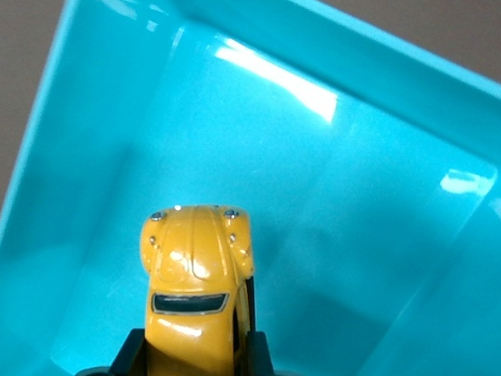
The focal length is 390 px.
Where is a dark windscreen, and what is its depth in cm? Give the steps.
Position in the image: (173, 305)
Endpoints: (153, 304), (224, 304)
Size in the image = 224 − 153 = 71 px
Real size ≈ 2.9 cm
Depth = focal length × real size ÷ size in the image = 390 × 2.9 ÷ 71 = 15.9 cm
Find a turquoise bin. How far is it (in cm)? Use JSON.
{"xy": [378, 162], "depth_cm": 24.3}
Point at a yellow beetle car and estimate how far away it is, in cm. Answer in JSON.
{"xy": [196, 256], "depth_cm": 15.6}
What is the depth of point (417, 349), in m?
0.230
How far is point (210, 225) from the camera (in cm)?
16.0
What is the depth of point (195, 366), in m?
0.150
